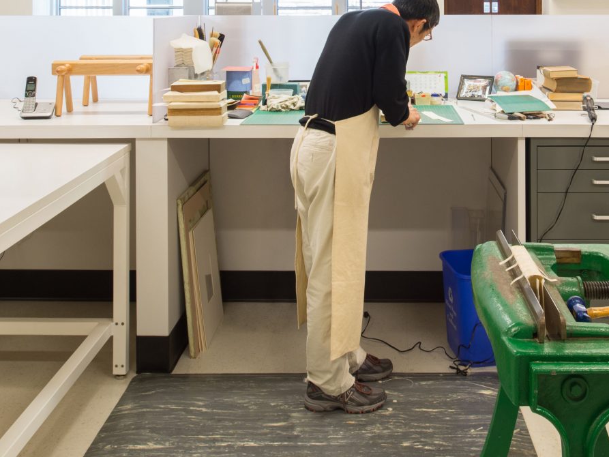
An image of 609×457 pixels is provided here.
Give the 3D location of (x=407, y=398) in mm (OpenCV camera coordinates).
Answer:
(367, 599, 2921)

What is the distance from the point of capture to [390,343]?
11.3ft

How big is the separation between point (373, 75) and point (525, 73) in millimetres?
1404

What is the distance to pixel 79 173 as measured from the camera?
2.56 meters

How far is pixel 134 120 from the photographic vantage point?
3326 millimetres

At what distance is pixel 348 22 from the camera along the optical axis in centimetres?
265

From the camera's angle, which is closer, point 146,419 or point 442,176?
point 146,419

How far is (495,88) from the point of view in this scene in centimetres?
368

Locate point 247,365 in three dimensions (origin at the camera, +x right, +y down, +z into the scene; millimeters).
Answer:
(-210, 528, 3310)

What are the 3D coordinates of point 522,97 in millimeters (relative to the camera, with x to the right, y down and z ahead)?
(929, -558, 3403)

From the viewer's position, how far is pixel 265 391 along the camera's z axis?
3.05 m

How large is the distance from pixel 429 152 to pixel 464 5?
5.38m

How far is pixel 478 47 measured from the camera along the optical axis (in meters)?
3.80

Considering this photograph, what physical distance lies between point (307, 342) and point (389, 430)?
433 mm

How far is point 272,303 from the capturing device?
4.06 meters

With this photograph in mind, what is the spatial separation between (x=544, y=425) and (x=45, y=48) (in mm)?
2902

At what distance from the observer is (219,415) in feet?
9.41

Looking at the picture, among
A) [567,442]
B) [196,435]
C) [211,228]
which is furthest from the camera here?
[211,228]

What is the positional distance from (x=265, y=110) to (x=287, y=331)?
0.96 meters

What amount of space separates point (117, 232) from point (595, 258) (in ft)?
6.01

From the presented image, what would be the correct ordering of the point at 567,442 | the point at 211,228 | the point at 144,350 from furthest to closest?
the point at 211,228 > the point at 144,350 > the point at 567,442

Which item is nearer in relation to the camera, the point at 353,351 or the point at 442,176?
the point at 353,351
